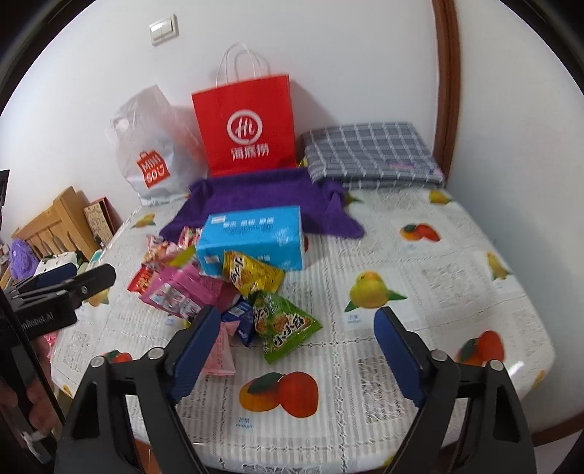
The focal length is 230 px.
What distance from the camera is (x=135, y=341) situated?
0.803 ft

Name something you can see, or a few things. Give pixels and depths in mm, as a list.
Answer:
- blue box (256, 243): 298 mm
- red paper bag (248, 128): 466 mm
- yellow packet (250, 275): 281 mm
- folded plaid cloth (372, 153): 520 mm
- white Miniso plastic bag (153, 146): 434 mm
- purple cloth (263, 197): 496 mm

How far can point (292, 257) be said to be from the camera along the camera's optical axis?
0.31 m

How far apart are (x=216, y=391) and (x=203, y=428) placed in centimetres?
4.9

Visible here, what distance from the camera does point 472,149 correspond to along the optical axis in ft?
1.47

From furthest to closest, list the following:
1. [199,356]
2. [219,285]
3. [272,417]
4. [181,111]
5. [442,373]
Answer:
[181,111], [219,285], [272,417], [199,356], [442,373]

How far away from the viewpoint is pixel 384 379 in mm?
196

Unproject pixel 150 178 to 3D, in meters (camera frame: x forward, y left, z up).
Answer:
(0.498, 0.399, 0.189)

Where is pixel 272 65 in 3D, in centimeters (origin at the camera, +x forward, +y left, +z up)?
(44.8, 6.3, 48.2)

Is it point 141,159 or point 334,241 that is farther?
point 141,159

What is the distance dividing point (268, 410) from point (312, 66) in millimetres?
705

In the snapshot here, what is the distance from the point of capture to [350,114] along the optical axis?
1.799ft

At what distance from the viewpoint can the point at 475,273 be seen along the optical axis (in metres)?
0.27

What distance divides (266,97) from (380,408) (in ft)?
1.89

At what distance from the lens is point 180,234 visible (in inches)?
15.75

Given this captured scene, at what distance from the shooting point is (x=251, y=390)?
20.1cm

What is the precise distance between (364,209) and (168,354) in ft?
1.39

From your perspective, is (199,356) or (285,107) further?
(285,107)
